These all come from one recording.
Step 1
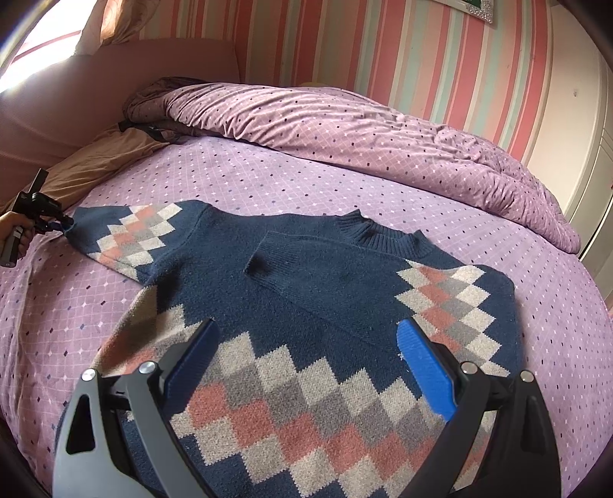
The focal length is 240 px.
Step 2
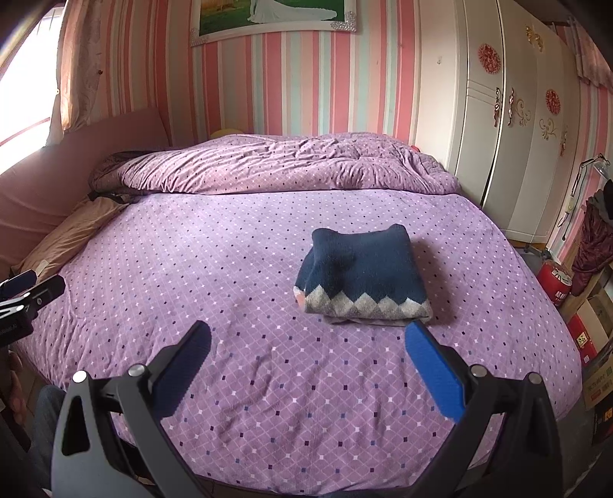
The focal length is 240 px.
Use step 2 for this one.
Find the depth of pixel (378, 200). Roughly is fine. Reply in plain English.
Pixel (378, 200) has a depth from the camera of 94 centimetres.
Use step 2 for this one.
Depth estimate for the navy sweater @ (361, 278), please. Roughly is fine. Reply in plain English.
The estimated depth of the navy sweater @ (361, 278) from the camera is 46 centimetres.
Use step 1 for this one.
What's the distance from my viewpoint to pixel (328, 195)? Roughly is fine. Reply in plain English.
Pixel (328, 195) appears at a camera distance of 49 centimetres.
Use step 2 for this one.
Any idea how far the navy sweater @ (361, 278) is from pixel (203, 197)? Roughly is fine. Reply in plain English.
Measured point to point, the navy sweater @ (361, 278) and pixel (203, 197) are 84 centimetres apart.
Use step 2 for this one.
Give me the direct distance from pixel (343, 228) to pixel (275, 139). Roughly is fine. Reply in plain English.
A string stretched from pixel (343, 228) to pixel (275, 139) would measure 85 centimetres.
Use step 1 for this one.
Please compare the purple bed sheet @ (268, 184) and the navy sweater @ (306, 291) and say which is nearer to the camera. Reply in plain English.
Between the purple bed sheet @ (268, 184) and the navy sweater @ (306, 291), the lens is nearest to the navy sweater.
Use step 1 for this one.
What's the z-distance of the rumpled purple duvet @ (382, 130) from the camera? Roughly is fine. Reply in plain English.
Relative to the camera, the rumpled purple duvet @ (382, 130) sits at a depth of 60 centimetres.
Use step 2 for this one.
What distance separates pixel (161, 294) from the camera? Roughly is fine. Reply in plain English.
Measured from the camera, pixel (161, 294) is 51 centimetres away.
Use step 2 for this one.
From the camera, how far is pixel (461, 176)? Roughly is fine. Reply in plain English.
Pixel (461, 176) appears at a camera distance of 125 centimetres.
